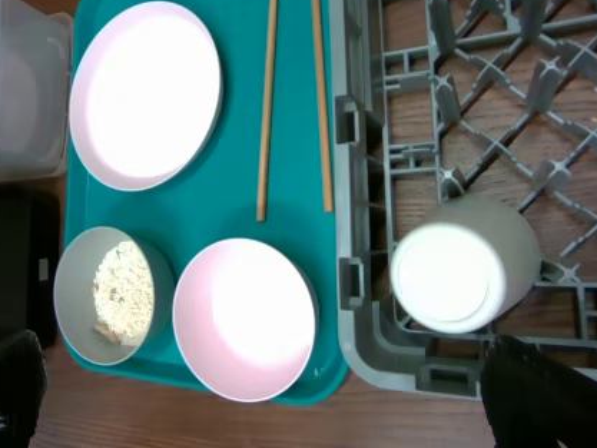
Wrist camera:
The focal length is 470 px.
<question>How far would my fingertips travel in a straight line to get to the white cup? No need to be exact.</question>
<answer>about 6 inches</answer>
